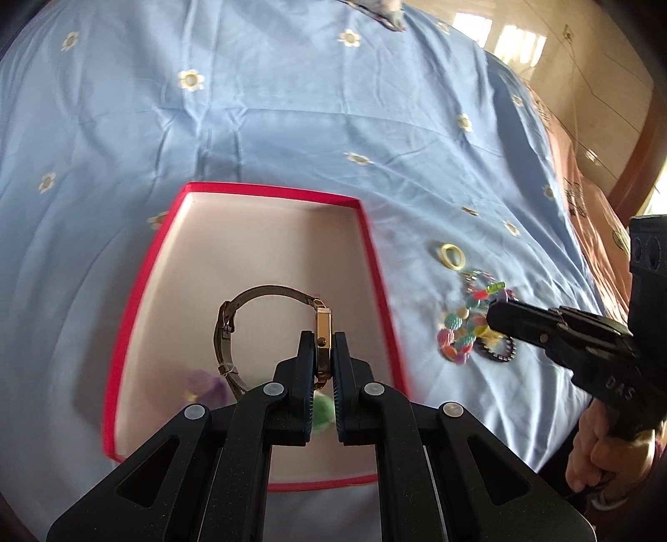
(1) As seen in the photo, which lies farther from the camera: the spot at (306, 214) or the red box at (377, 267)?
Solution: That would be the spot at (306, 214).
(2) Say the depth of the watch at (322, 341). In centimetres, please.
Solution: Looks like 11.1 cm.
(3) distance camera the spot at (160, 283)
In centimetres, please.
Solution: Maybe 20.5 cm.
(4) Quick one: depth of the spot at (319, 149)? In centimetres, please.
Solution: Looks like 39.0 cm.
